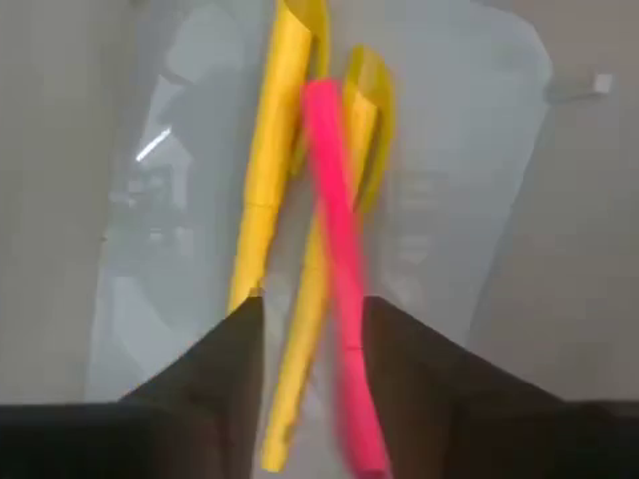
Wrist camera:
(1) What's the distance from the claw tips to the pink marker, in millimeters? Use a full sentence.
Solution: From the end effector fingertips to the pink marker it is 53 millimetres.
